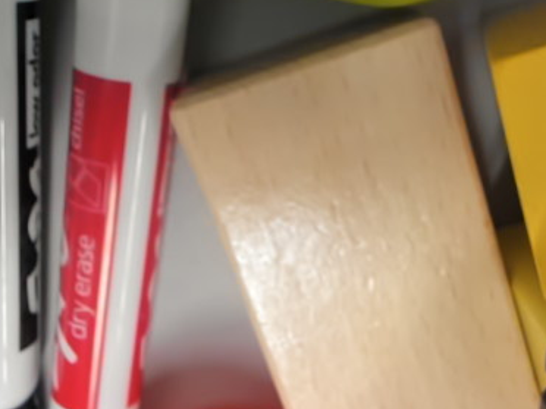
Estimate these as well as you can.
Q: Give me the depth of the surface at (364, 110). Give it in mm.
A: 118
Q: Estimate the distance between the camera and the surface at (392, 377). Give it in mm.
A: 135
Q: How far is the surface at (483, 62) to the surface at (225, 195)? Give it in mm.
A: 54
Q: How far away from the viewer does the surface at (543, 232) sit? Give it in mm.
A: 112
Q: What is the distance between the camera and the surface at (75, 164)? Give it in mm.
A: 129
Q: Note to self: check how much farther the surface at (483, 62) is from the camera than the surface at (527, 123). Give it in mm.
A: 29
Q: So is the surface at (225, 195) further from the camera than 97 mm, would you say?
A: yes
Q: How far is the surface at (392, 377) located from the surface at (543, 232)? Give it in mm.
A: 40
